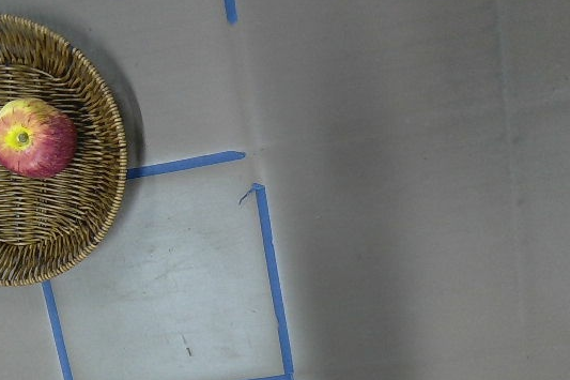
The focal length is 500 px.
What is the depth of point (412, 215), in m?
0.487
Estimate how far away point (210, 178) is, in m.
0.494
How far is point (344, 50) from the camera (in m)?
0.463
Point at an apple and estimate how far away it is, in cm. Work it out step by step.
Pixel: (33, 138)
Opposite edges: (22, 173), (45, 103)
Size in pixels = √((45 - 22)² + (173 - 103)²) = 74 px
Real size ≈ 6.5 cm
Distance = focal length · real size / size in pixels = 500 · 6.5 / 74 = 43.9 cm
